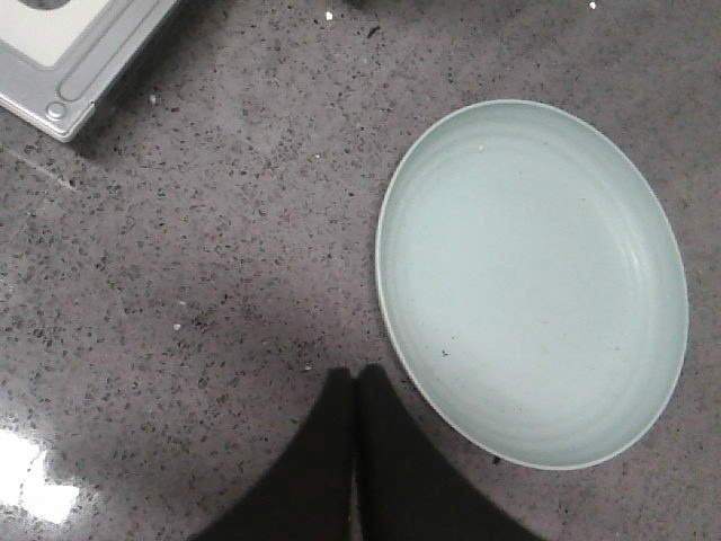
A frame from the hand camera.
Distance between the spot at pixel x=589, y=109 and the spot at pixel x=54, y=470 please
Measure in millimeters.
~368 millimeters
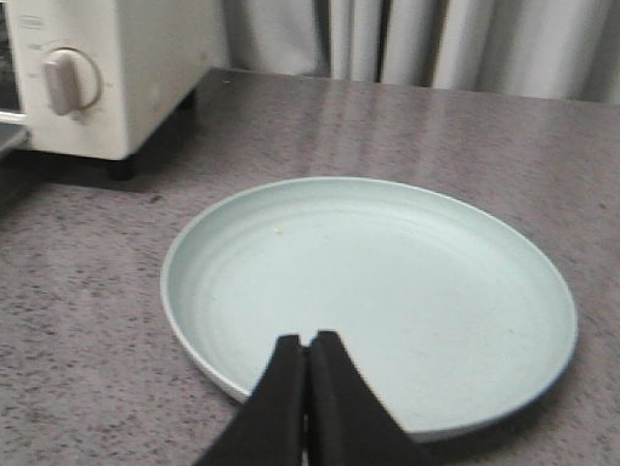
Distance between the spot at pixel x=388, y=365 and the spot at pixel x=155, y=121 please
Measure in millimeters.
~243 millimeters
